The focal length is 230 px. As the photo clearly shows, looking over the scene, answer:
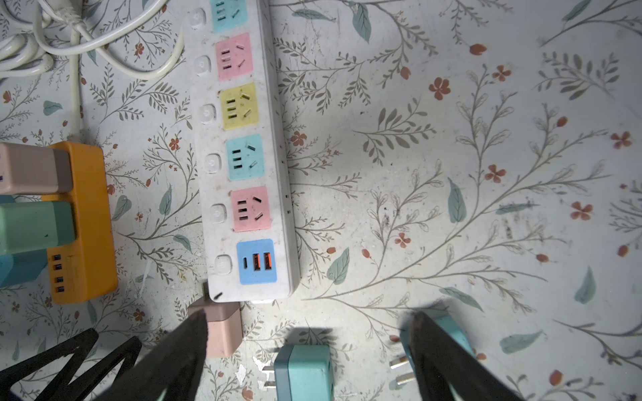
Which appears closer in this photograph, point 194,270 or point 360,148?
point 360,148

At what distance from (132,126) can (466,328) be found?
14.94 inches

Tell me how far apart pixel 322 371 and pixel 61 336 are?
0.327 m

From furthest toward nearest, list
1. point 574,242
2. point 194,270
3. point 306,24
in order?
point 194,270, point 306,24, point 574,242

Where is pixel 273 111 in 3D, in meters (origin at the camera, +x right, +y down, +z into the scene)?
(-0.031, -0.067, 0.194)

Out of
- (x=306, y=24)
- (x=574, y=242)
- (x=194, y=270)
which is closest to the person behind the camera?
(x=574, y=242)

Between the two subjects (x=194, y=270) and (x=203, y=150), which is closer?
(x=203, y=150)

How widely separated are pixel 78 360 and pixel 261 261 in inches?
8.75

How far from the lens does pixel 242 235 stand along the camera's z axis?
193mm

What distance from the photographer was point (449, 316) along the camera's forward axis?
0.185 metres

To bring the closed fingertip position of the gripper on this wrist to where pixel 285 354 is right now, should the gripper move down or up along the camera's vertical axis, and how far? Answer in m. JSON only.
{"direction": "down", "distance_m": 0.080}

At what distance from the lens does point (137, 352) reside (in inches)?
8.78

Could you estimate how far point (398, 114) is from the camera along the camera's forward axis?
19.7cm

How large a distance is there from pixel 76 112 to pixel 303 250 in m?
0.308

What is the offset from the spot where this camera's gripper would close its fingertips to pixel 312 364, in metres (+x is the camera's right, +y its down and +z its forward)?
(0.004, 0.079, 0.089)

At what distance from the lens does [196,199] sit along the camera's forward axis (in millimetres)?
237

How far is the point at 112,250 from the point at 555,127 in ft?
1.430

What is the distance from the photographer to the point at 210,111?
19.8 centimetres

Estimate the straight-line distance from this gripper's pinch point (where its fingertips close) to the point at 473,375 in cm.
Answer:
5.7

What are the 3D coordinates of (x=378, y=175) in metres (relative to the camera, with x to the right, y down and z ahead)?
(0.061, -0.017, 0.199)

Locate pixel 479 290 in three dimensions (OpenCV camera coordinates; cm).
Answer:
(13.7, 7.2, 18.2)

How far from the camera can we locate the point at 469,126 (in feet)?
0.607

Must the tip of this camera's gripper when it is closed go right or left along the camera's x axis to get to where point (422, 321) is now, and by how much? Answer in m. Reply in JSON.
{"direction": "right", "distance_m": 0.046}

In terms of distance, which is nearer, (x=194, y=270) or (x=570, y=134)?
(x=570, y=134)

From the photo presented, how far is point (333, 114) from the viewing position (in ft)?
0.684

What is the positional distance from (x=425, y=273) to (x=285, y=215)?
12.7 centimetres

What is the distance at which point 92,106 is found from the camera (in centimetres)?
26.8
